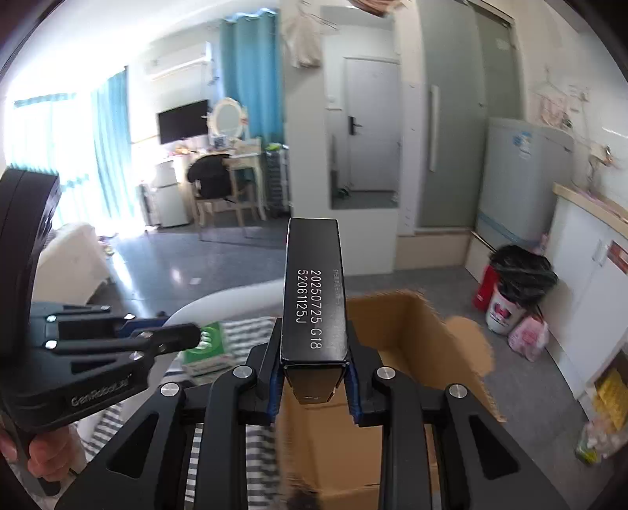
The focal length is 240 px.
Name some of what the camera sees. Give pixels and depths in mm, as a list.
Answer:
- black bag (519, 275): 766 mm
- cardboard box (397, 330): 421 mm
- black box (314, 291): 95 mm

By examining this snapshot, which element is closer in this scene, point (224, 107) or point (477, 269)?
point (477, 269)

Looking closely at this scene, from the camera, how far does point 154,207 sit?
2.34 metres

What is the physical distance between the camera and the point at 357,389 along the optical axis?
74 millimetres

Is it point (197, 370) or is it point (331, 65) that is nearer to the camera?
point (197, 370)

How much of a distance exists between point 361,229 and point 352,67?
2.50 meters

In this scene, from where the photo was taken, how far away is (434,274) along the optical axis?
4.779 feet

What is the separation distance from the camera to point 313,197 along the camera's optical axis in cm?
124.6

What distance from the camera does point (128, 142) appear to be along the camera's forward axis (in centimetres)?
226.9

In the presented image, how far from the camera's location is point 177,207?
237.2cm

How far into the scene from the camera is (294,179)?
1193 mm

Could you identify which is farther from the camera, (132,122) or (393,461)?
(132,122)

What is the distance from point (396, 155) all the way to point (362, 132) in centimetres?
56.1

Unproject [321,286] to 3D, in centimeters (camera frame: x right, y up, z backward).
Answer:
(0.3, -1.3, -9.7)

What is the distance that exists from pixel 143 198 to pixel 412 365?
300.5 cm

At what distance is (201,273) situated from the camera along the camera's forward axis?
160.1cm

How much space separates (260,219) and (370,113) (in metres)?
1.99

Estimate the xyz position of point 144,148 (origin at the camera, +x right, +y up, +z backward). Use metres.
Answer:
(-2.183, 1.399, -2.350)
